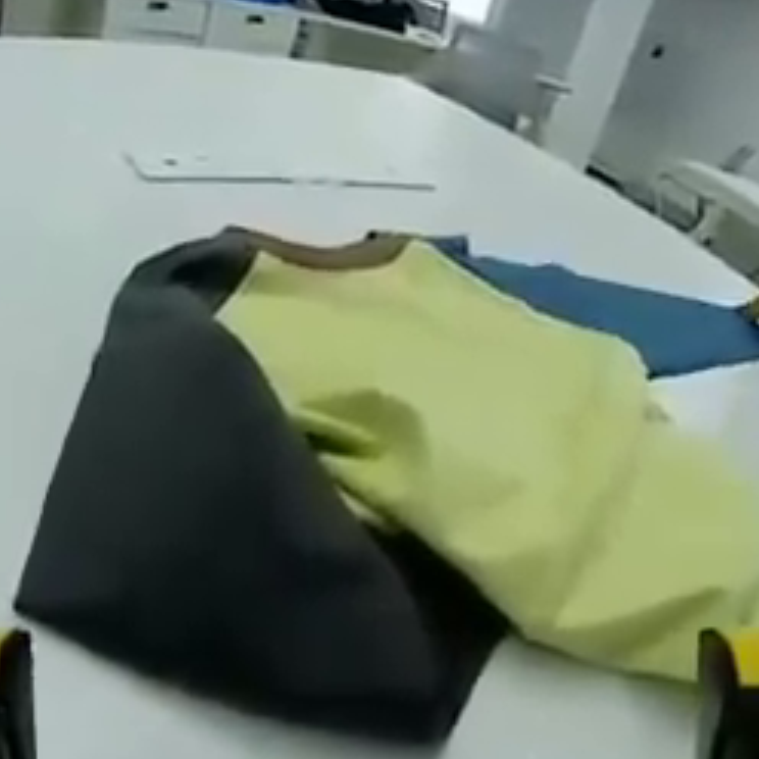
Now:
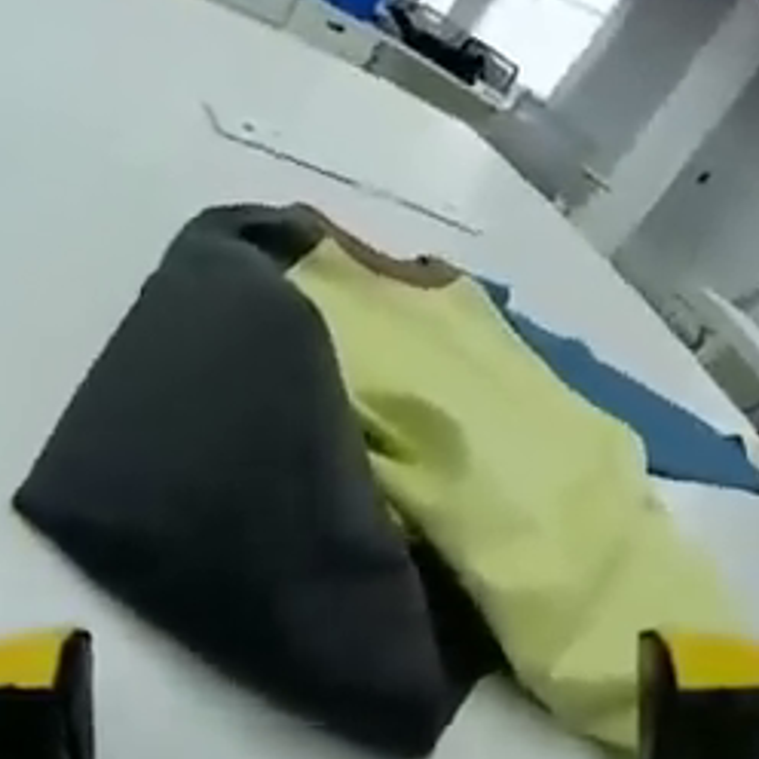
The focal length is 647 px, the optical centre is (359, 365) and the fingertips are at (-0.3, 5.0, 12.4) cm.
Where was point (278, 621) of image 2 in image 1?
[264, 649]
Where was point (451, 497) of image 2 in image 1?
[422, 482]
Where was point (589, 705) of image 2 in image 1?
[612, 643]
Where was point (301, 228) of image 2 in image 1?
[232, 253]
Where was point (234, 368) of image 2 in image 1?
[178, 423]
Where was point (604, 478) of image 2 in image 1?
[596, 405]
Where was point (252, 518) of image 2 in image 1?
[220, 557]
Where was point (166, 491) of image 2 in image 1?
[142, 554]
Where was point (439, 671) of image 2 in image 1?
[433, 663]
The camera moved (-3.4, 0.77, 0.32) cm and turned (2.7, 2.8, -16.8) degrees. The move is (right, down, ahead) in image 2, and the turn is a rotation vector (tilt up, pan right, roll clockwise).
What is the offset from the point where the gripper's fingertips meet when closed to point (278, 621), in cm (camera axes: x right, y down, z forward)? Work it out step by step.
Match in image 1: (264, 649)
Lens distortion: large, but it has little effect on this depth
With the camera's turn undone = (264, 649) rotated by (-2.7, -2.8, 16.8) degrees = (144, 643)
Disparity in x = 144 - 278 = -134 px
Pixels from centre = 144 - 359 = -215 px
Depth = (focal length * move right - pixels from centre * move ahead) / disparity = (647 * (-3.4) - (-215) * 0.32) / (-134) = (-2199.8 - (-68.8)) / (-134) = -2131 / (-134) = 15.9 cm
Right of the camera: about -2.1 cm
Down from the camera: about 6.7 cm
Offset = (right, down, depth) - fingertips = (-2.1, 6.7, 15.9) - (-0.3, 5.0, 12.4) = (-1.8, 1.7, 3.5) cm
Between the fingers? no
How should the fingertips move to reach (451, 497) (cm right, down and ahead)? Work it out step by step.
Match in image 1: (422, 482)
Lens distortion: small
With the camera's turn undone = (422, 482) rotated by (-2.7, -2.8, 16.8) degrees = (350, 522)
Disparity in x = 350 - 451 = -101 px
Pixels from centre = 350 - 359 = -9 px
Depth = (focal length * move right - pixels from centre * move ahead) / disparity = (647 * (-3.4) - (-9) * 0.32) / (-101) = (-2199.8 - (-2.88)) / (-101) = -2196.92 / (-101) = 21.8 cm
Right of the camera = (x - centre x) * depth / focal length = (451 - 359) * 21.8 / 647 = 3.1 cm
Down from the camera = (y - centre y) * depth / focal length = (497 - 365) * 21.8 / 647 = 4.4 cm
Offset = (right, down, depth) - fingertips = (3.1, 4.4, 21.8) - (-0.3, 5.0, 12.4) = (3.4, -0.6, 9.4) cm
Between the fingers? no
